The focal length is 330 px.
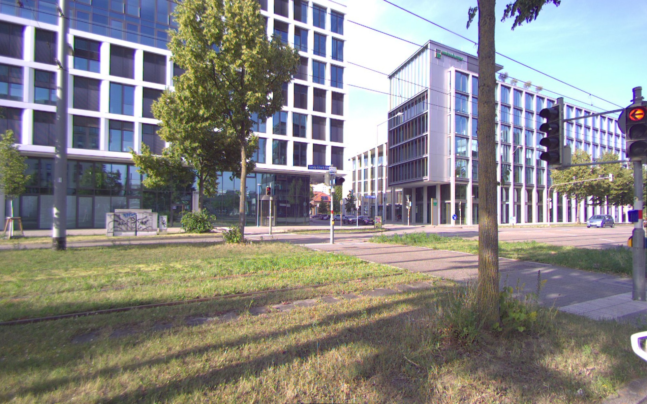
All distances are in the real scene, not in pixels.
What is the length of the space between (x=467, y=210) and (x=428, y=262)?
169 ft

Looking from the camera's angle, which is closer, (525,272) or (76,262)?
(525,272)

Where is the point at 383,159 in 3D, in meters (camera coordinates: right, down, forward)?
(13.56, -10.25, 77.70)

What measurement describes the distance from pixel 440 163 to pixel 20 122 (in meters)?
51.3

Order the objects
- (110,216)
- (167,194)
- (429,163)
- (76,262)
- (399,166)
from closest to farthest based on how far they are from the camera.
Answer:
(76,262), (110,216), (167,194), (429,163), (399,166)

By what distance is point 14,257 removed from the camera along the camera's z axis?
9.10 meters

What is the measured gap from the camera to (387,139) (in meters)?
66.0

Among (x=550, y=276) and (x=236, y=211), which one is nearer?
(x=550, y=276)

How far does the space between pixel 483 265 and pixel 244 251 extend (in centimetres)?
703

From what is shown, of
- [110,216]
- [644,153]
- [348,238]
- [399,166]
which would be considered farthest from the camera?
[399,166]

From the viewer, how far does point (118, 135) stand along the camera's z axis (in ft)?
103

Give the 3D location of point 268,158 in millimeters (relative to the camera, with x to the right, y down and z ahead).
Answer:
(-6664, -5105, 38410)

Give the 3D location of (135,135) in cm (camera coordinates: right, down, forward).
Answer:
(-1827, -639, 3187)

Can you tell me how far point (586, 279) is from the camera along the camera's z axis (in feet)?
22.6

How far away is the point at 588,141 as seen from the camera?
3005 inches

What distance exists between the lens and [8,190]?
18163 millimetres

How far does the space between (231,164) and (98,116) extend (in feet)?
54.5

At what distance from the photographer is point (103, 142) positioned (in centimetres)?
3066

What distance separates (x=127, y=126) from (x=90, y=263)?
93.2 ft

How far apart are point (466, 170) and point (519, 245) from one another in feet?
154

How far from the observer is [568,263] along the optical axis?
858cm

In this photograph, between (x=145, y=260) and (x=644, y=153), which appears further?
(x=145, y=260)

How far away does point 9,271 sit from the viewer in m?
7.17
